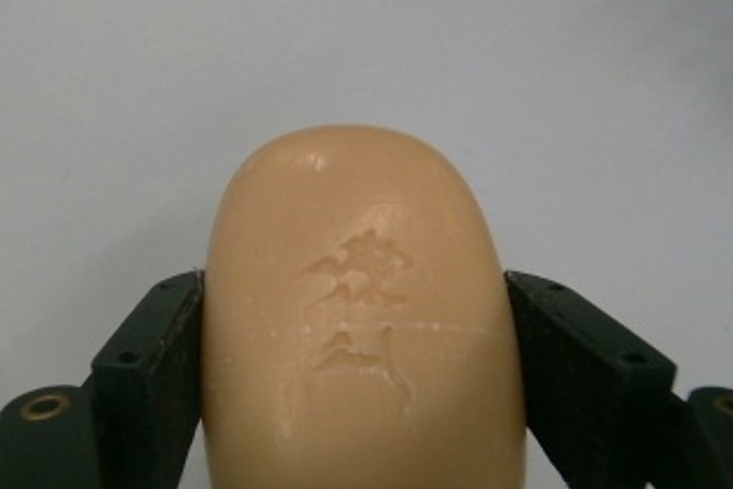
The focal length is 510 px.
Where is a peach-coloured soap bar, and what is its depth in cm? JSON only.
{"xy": [365, 399], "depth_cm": 7.3}
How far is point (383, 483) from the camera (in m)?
0.07
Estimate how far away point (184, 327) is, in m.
0.08
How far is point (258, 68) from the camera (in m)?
0.23
